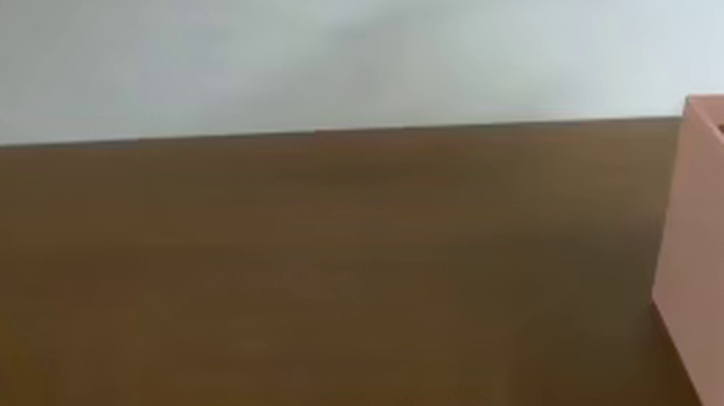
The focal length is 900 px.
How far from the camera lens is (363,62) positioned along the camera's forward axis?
1.988 ft

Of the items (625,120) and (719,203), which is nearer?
(719,203)

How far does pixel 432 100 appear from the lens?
2.038ft

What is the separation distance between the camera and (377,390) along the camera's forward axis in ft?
1.244

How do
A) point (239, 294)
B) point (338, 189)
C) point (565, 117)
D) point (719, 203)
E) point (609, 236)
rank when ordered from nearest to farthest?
point (719, 203) < point (239, 294) < point (609, 236) < point (338, 189) < point (565, 117)

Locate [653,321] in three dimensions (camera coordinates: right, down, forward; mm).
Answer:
(134, 56, 420)

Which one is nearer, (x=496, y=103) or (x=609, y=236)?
(x=609, y=236)

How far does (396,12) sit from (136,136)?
19.7 cm

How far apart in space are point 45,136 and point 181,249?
19.2cm

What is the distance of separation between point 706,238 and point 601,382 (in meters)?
0.074

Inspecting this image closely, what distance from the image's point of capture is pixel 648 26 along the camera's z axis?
604mm

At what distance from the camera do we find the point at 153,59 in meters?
0.597

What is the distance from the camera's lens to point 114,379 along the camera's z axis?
0.387 m

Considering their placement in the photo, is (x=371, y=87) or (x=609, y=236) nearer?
(x=609, y=236)

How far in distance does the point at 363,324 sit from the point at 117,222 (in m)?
0.176

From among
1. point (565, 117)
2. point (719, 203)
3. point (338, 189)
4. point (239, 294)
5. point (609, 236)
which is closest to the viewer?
point (719, 203)

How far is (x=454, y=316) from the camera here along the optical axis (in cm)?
42.7

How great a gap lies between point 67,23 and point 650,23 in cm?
38.1

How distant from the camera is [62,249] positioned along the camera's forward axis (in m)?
0.490

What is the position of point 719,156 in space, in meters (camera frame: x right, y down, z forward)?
(0.134, -0.017, 0.345)

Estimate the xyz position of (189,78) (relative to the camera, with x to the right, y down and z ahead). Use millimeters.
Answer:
(-117, -83, 604)

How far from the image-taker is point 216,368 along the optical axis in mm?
394

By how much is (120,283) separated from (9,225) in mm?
104
